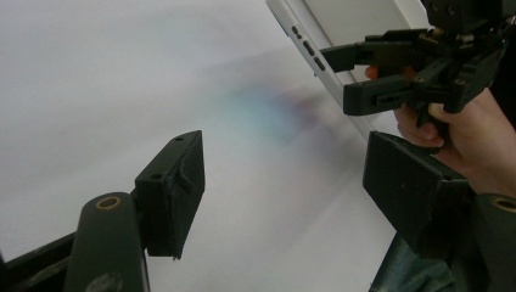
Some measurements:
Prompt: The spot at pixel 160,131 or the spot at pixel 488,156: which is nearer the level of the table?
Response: It's the spot at pixel 160,131.

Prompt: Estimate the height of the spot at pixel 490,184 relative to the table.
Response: Its height is 10.0 cm.

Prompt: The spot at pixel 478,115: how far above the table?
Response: Its height is 12.8 cm.

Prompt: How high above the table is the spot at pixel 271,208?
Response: Its height is 0.0 cm.

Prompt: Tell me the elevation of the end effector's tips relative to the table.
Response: The tips are 10.3 cm up.

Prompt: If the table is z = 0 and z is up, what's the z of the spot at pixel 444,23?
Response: Its height is 13.8 cm.

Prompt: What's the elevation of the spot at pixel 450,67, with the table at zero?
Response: Its height is 13.5 cm.

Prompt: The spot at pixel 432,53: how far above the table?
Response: It's 12.3 cm up.

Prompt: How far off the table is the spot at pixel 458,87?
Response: Its height is 13.8 cm.

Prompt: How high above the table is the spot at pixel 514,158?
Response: Its height is 12.7 cm.

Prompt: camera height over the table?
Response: It's 18.3 cm up.

